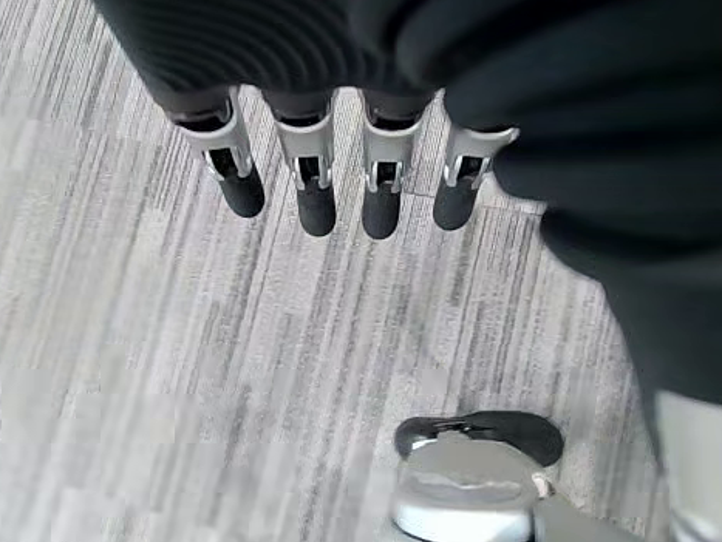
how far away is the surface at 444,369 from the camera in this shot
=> Approx. 54.1 cm.
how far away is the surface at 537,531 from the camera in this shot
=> Approx. 21.6 cm.
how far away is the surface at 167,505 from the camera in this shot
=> Approx. 54.4 cm.
